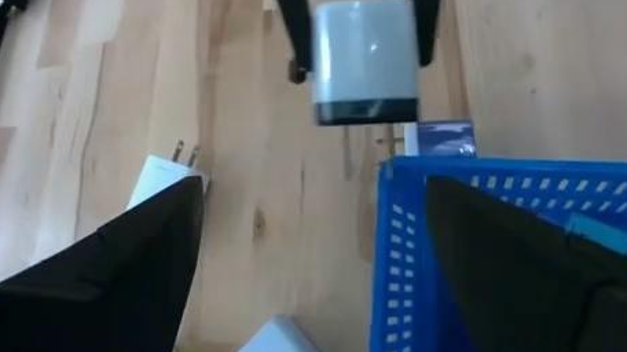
Q1. Tell me how much farther the gripper must advance to line up with the white plug seen at column 164, row 171. (Unit: mm) A rough figure will do.
A1. Approx. 151 mm.

Q2. I need to center on the white plug seen at column 164, row 171. Shift left or right?
A2. My answer: left.

